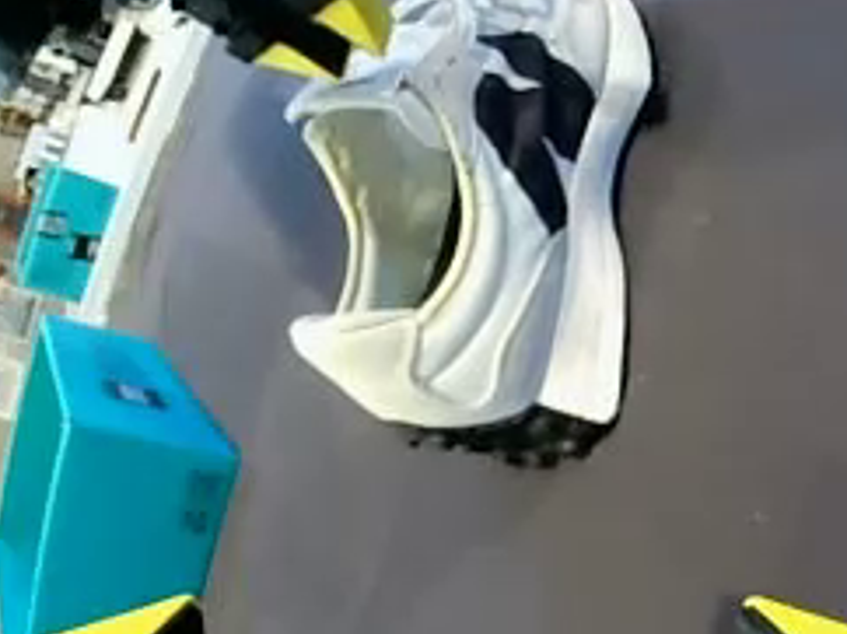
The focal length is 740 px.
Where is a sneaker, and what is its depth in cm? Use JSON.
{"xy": [474, 148], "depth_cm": 27.6}
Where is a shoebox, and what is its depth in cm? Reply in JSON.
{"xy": [117, 481], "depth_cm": 48.9}
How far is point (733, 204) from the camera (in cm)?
27.8
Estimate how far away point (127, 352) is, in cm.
71.4
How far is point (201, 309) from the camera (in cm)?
70.8
